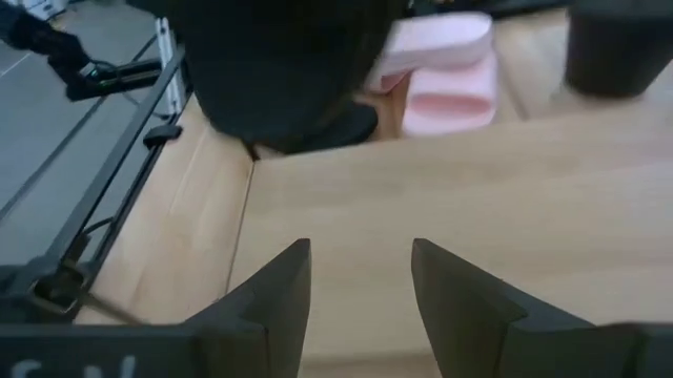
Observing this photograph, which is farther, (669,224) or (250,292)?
(669,224)

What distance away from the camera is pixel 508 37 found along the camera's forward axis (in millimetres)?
507

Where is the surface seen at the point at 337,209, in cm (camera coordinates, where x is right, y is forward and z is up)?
(0.2, 29.5, -1.5)

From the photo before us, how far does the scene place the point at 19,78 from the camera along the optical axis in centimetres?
340.3

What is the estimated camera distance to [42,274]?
31.2 centimetres

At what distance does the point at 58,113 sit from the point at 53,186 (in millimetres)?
994

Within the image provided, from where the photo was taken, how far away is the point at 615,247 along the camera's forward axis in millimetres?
224

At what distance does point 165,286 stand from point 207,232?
6.7 centimetres

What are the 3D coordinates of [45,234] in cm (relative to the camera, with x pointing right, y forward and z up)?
(-153.4, 180.0, -22.4)

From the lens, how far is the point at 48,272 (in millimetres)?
317

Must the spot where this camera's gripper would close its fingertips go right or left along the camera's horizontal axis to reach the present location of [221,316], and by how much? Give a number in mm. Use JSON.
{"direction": "left", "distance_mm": 30}

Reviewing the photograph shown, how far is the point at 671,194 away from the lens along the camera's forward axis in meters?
0.241

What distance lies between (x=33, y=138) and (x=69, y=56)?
8.555ft

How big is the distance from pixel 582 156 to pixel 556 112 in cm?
13.0

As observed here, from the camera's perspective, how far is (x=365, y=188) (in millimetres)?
304

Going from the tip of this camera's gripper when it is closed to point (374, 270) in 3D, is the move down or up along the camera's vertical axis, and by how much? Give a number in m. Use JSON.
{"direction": "down", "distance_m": 0.038}

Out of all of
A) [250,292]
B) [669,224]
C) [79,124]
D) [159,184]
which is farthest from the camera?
[79,124]

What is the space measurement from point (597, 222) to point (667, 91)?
0.251 meters

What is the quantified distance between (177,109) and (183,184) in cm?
19.1

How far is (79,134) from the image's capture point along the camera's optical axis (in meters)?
2.443

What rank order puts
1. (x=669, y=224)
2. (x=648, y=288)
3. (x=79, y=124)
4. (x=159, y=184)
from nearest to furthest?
(x=648, y=288) → (x=669, y=224) → (x=159, y=184) → (x=79, y=124)

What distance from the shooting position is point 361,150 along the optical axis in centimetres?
33.7

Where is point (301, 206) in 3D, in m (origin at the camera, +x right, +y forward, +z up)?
(-0.029, 0.305, -0.012)

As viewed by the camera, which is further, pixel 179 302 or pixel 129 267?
pixel 129 267

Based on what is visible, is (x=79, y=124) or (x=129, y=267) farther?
(x=79, y=124)

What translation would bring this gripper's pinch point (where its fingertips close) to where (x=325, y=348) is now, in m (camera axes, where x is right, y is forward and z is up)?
(-0.016, 0.111, -0.082)

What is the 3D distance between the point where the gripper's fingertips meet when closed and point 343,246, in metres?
0.161
